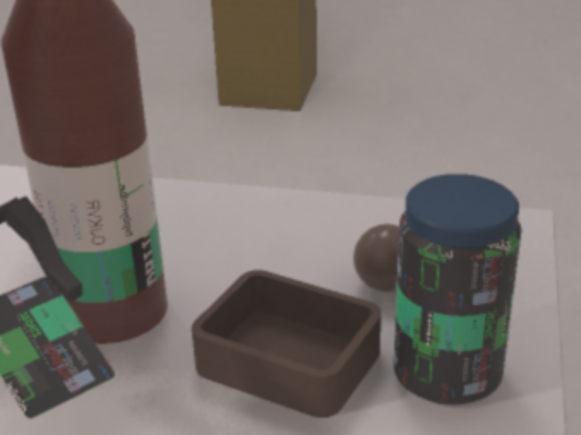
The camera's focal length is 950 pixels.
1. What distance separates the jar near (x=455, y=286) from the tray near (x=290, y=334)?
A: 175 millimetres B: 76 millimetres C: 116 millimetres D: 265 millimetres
A
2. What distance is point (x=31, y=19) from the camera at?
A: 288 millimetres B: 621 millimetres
B
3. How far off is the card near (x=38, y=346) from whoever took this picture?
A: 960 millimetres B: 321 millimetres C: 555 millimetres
C
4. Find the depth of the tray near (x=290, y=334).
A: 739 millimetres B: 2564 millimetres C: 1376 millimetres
A
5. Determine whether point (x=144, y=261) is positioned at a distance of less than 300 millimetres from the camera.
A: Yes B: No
B
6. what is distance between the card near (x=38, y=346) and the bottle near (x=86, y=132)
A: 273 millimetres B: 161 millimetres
B
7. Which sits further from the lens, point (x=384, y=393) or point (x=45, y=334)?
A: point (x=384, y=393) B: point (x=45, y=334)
A
